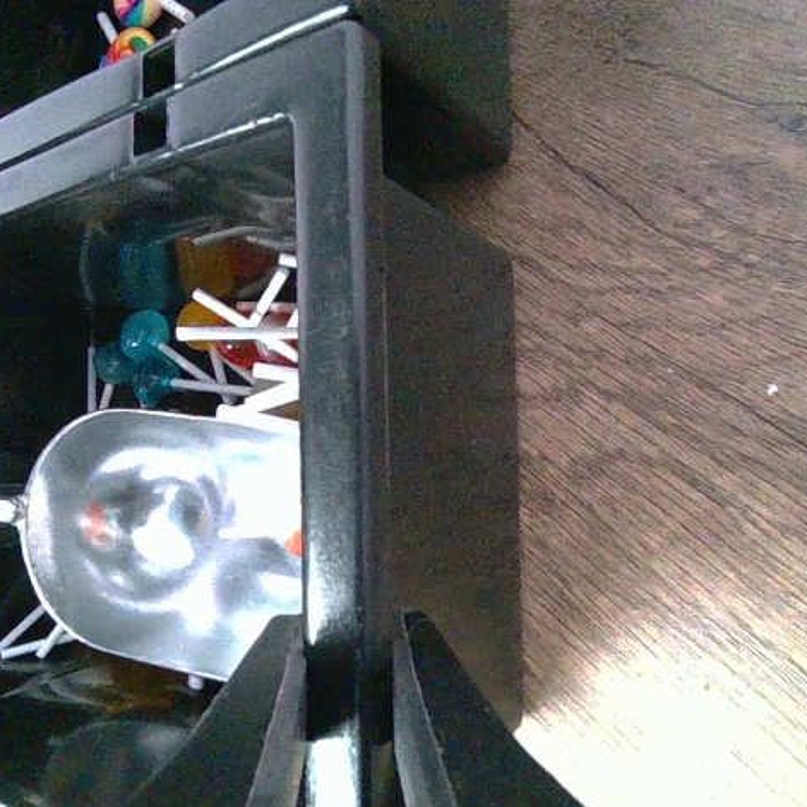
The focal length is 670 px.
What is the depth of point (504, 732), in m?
0.061
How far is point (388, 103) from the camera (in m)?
0.110
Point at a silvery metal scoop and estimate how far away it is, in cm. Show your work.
Pixel: (155, 518)
Opposite edges: (65, 627), (110, 411)
Size in the image = sqrt((110 - 65)^2 + (627 - 411)^2) = 221 px
True size ≈ 5.5 cm
Depth = focal length * true size / size in the image = 670 * 5.5 / 221 = 16.7 cm
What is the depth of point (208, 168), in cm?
10.5
